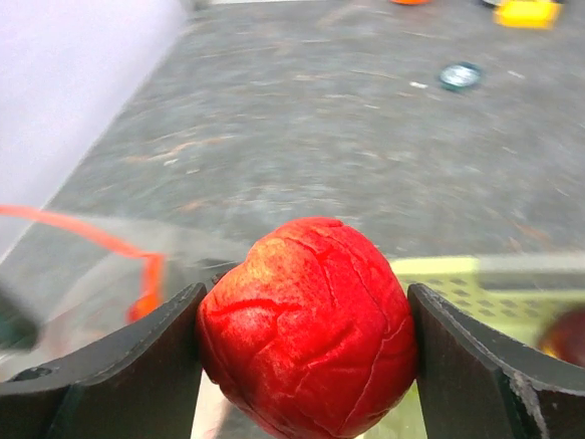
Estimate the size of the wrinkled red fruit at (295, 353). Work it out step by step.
Real span ≈ 5.8 cm
Endpoints: (241, 408), (387, 262)
Span in pixels = √((387 − 241)² + (408 − 262)²) = 206 px
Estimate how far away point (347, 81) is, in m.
0.526
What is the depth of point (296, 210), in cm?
45.3
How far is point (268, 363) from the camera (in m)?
0.108
